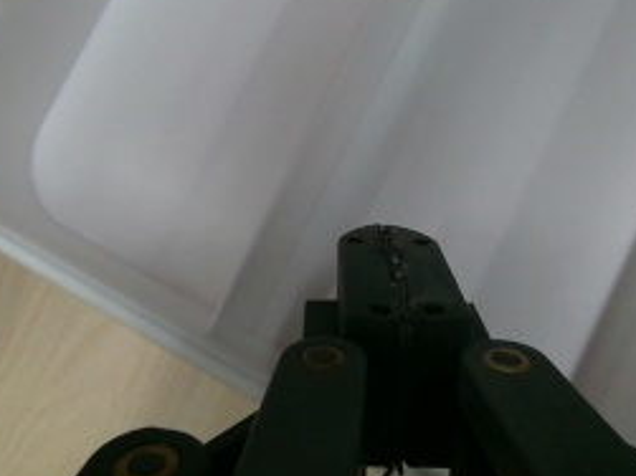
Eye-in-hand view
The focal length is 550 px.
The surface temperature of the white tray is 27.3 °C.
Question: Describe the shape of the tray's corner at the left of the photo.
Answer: rounded

Question: How far off is pixel (226, 282) from whoever took this picture in centimetres? Say it as you would aloud.
Answer: Thirteen centimetres.

Question: If I'm looking through this camera, how far away is pixel (100, 254) in centimetres? Say it as you would aloud.
Answer: Thirteen centimetres.

Question: How far apart are the white tray @ (219, 107) and pixel (26, 183) in real space, point to point in centimetres? Say it as you would aloud.
Answer: Five centimetres.

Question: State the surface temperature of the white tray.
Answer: 27.3 °C

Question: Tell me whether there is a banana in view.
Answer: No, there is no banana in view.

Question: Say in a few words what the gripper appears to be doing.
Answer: hovering over a white tray

Question: Less than 23 centimetres between the lens and the white tray @ (219, 107)?
Answer: Yes.

